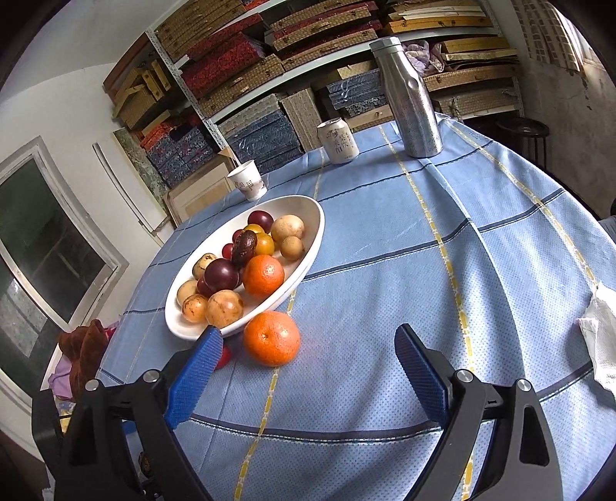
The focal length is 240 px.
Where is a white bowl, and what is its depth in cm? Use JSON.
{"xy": [304, 207], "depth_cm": 32.2}
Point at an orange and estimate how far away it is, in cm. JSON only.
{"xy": [272, 340], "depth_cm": 17.4}
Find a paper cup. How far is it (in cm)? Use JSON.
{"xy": [246, 180], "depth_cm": 50.3}
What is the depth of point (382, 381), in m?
0.144
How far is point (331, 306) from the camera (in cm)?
21.7
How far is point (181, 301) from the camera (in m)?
0.291
